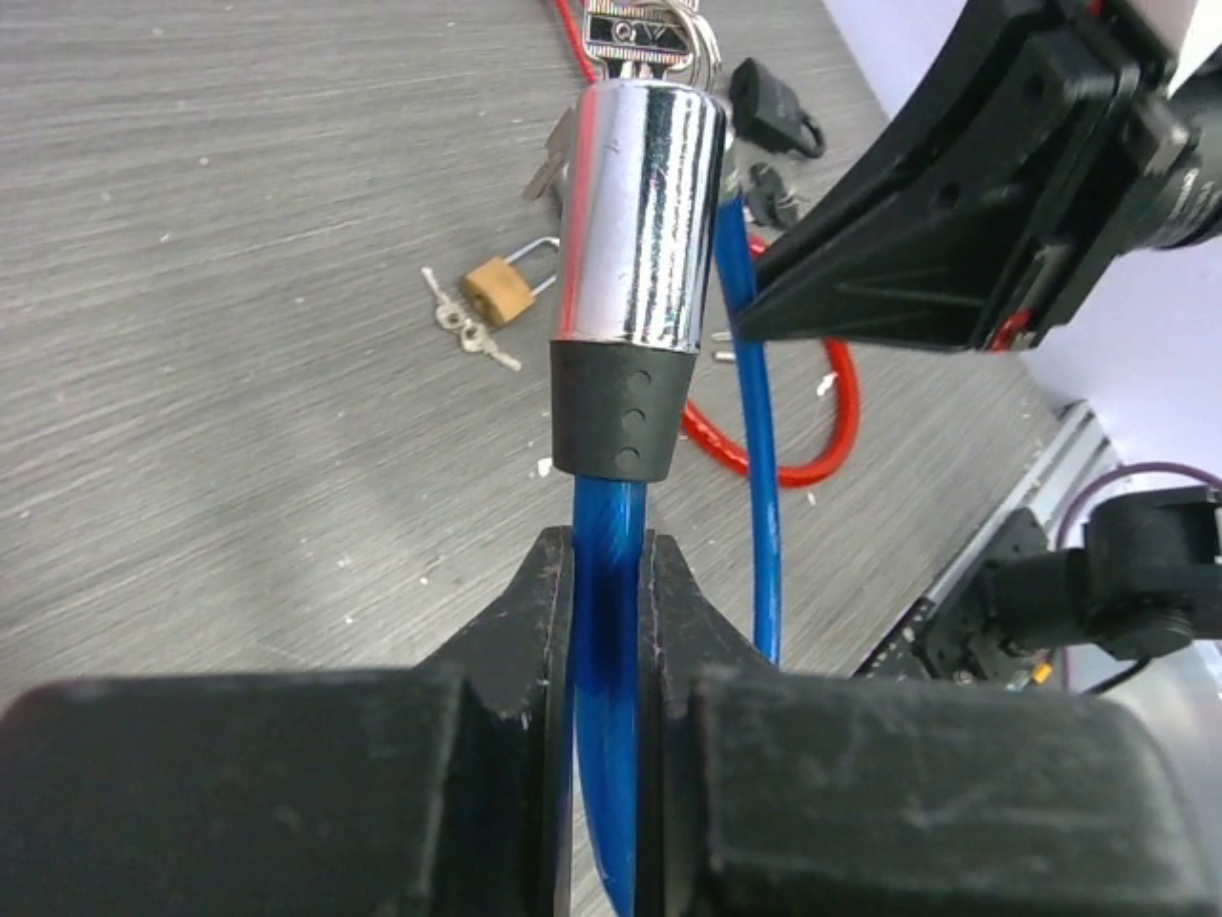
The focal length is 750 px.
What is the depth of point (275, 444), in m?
0.296
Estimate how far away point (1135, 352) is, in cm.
67.3
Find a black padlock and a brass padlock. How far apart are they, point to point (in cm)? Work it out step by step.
Black padlock: pixel (774, 106), depth: about 52.8 cm
Brass padlock: pixel (501, 287), depth: about 36.4 cm
Difference across the image: about 23.9 cm
Depth difference = 52.8 - 36.4 = 16.4 cm
Total distance = sqrt(difference across the image^2 + depth difference^2) = sqrt(23.9^2 + 16.4^2) = 29.0 cm
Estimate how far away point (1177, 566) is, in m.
0.404
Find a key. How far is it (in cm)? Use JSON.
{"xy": [640, 33], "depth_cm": 11.6}
